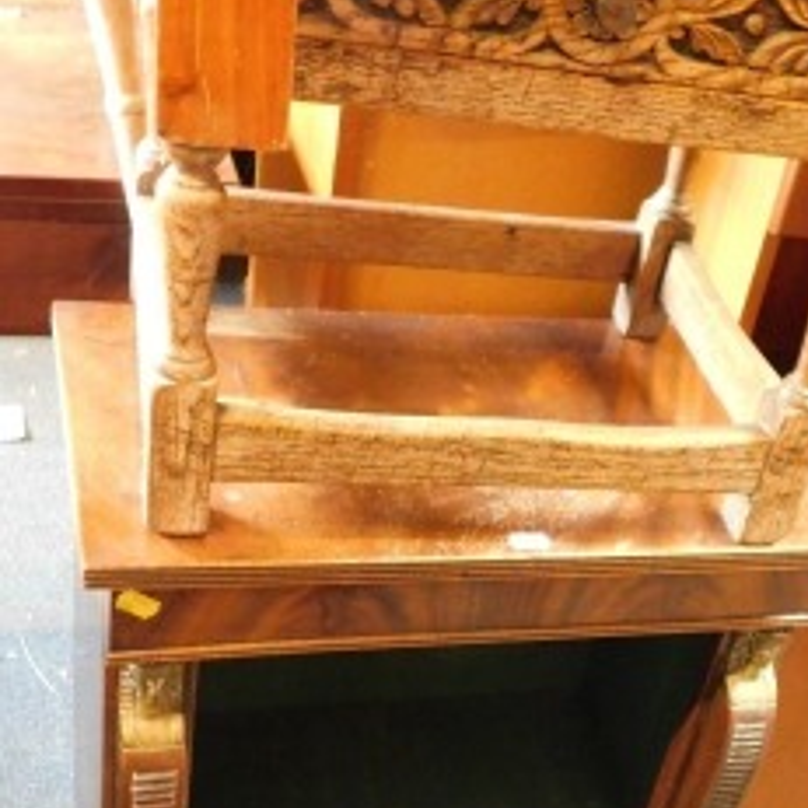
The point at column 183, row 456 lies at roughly 1.33 metres from the camera.
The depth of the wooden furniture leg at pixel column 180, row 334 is 1.29 metres.
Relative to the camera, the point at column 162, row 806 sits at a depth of 1.49 metres.
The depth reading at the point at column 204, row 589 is 1.39 metres.
